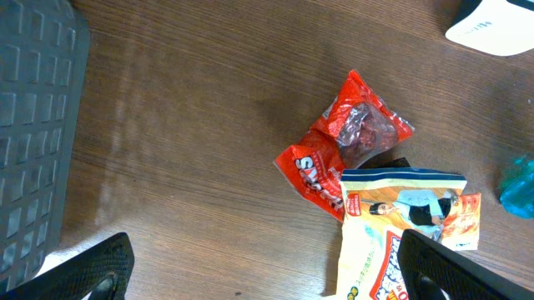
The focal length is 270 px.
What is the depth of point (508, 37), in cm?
29.1
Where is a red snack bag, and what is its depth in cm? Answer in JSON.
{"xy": [359, 129], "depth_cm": 30.8}
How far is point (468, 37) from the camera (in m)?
0.31
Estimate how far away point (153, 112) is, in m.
0.34
